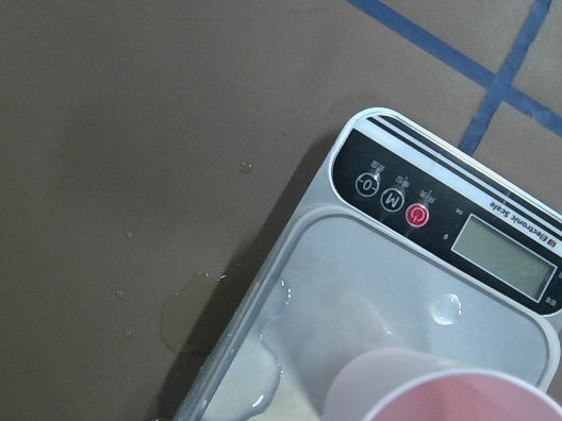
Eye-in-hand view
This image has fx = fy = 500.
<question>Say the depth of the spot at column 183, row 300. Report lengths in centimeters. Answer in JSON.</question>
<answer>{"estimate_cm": 25.2}</answer>
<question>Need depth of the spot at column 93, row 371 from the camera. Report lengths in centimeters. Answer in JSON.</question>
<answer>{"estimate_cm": 24.8}</answer>
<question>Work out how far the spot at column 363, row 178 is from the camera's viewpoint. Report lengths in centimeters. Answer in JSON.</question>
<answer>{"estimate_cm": 24.2}</answer>
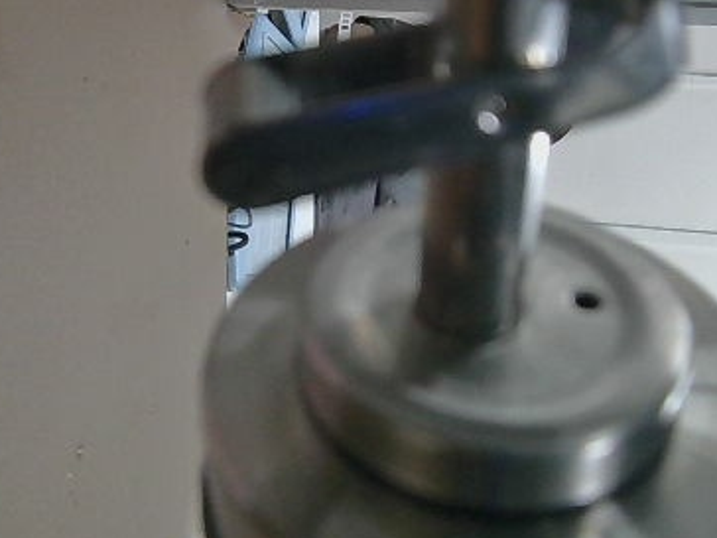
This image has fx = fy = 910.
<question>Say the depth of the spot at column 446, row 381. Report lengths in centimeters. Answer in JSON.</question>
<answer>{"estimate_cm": 13.9}</answer>
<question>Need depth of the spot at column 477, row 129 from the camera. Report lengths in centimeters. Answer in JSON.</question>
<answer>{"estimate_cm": 12.9}</answer>
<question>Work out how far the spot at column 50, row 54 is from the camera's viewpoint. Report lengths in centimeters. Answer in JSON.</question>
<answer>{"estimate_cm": 41.3}</answer>
